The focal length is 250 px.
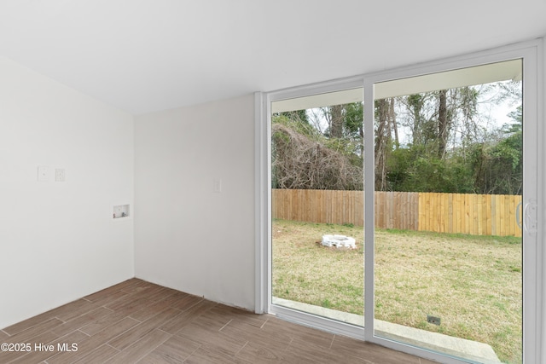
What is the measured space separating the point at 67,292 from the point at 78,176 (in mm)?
1116

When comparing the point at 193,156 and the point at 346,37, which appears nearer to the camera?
the point at 346,37

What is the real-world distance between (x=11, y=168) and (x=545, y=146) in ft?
12.0

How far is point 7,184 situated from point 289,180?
2.27 metres

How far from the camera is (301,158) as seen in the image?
2127 mm

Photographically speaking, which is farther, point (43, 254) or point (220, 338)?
point (43, 254)

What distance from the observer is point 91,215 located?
8.28ft

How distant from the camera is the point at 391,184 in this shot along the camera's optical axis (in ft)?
5.82

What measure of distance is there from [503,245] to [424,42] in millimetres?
1331

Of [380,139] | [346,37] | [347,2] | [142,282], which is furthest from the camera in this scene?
[142,282]

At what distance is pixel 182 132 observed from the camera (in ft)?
8.45

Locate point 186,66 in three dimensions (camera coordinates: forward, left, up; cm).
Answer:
(190, 67, 89)

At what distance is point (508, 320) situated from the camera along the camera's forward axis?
4.88 ft

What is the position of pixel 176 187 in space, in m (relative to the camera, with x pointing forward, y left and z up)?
(2.62, 1.04, -0.06)

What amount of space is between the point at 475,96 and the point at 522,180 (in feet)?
1.90

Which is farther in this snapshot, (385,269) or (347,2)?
(385,269)

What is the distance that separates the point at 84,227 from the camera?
246cm

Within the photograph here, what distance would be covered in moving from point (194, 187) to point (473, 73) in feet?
7.94

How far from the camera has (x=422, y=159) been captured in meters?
1.70

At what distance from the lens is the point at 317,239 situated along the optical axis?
2057 mm

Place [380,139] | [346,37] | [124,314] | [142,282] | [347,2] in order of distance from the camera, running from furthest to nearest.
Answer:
[142,282]
[124,314]
[380,139]
[346,37]
[347,2]

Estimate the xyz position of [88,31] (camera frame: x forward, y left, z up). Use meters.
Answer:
(1.58, 1.19, 0.97)

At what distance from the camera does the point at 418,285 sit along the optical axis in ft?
5.65
